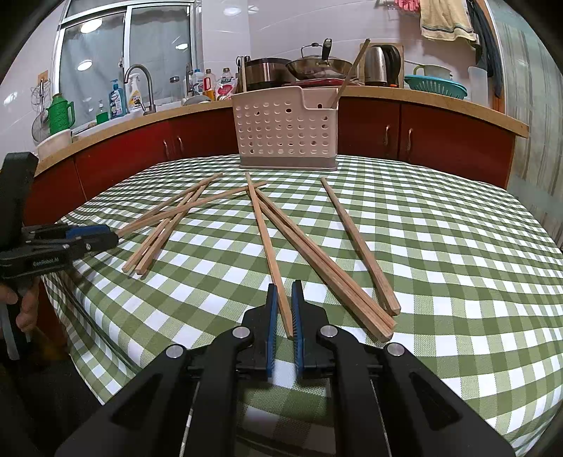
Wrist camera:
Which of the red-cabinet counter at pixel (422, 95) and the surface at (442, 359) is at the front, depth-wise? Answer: the surface at (442, 359)
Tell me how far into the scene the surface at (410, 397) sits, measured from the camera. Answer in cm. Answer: 4.2 centimetres
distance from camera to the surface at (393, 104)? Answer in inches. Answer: 18.8 inches
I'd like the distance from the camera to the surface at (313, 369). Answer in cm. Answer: 6.4 centimetres
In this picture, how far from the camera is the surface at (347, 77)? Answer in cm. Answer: 23.5 centimetres
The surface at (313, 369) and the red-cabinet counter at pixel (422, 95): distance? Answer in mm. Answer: 650 millimetres
